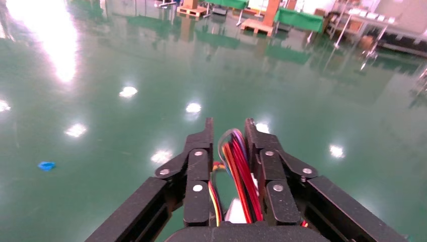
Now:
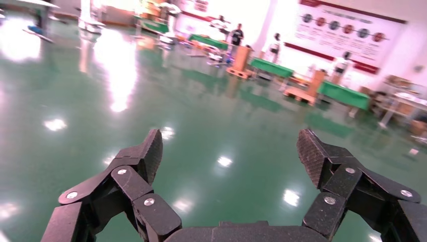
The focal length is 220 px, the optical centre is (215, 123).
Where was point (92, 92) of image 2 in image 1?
[22, 58]
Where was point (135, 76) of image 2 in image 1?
[74, 32]
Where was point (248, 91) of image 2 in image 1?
[205, 31]
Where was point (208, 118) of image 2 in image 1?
[166, 66]
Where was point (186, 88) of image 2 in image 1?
[135, 38]
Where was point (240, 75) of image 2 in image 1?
[192, 14]
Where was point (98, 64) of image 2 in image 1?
[17, 22]
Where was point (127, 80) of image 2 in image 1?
[63, 39]
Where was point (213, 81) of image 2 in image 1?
[165, 25]
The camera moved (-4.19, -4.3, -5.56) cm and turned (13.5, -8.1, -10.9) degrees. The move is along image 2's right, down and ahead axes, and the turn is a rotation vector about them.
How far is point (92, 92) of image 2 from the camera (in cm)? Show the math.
Same point in image 1: (22, 58)
Lens distortion: small
Without the rotation = (22, 58) rotated by (-13.5, 8.1, 10.9) degrees = (88, 88)
Shift in x = 88 - 92 = -4 px, too small to triangulate
Depth by eye ≈ 288.4 cm
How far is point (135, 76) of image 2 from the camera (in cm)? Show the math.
Same point in image 1: (74, 32)
Lens distortion: small
Without the rotation = (74, 32) rotated by (-13.5, 8.1, 10.9) degrees = (135, 74)
Shift in y = 74 - 76 = -2 px, too small to triangulate
Depth by eye ≈ 390.4 cm
